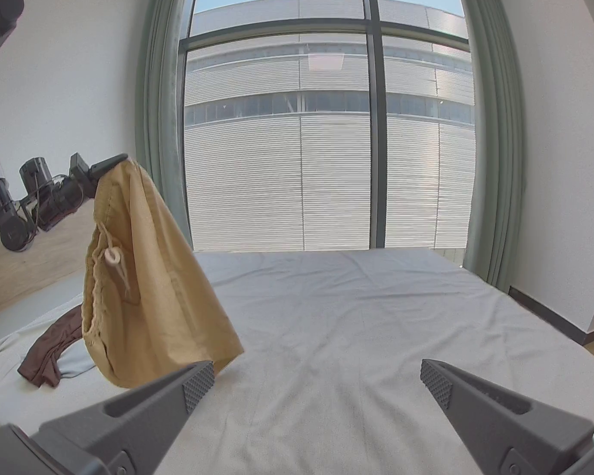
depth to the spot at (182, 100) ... 150cm
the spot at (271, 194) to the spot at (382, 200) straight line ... 77cm
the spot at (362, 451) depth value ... 25cm
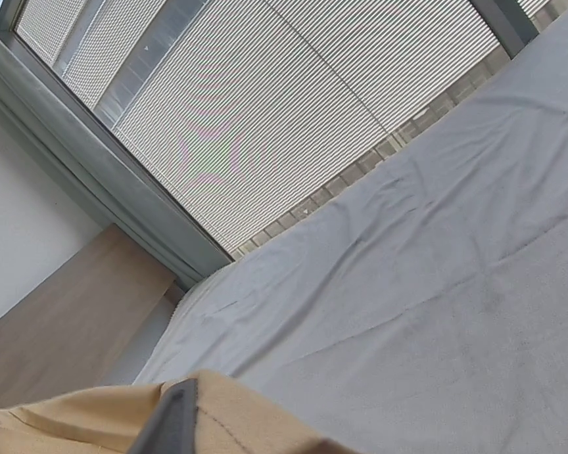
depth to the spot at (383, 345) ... 50cm
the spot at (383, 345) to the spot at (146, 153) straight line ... 127cm
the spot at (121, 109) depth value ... 131cm
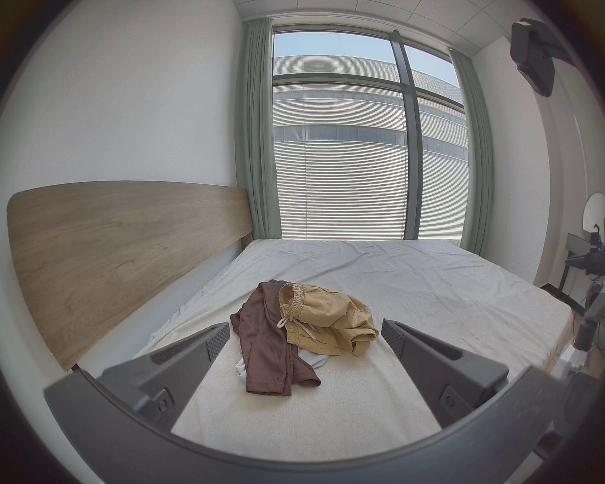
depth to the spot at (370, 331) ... 37cm
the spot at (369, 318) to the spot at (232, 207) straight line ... 108cm
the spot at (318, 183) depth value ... 150cm
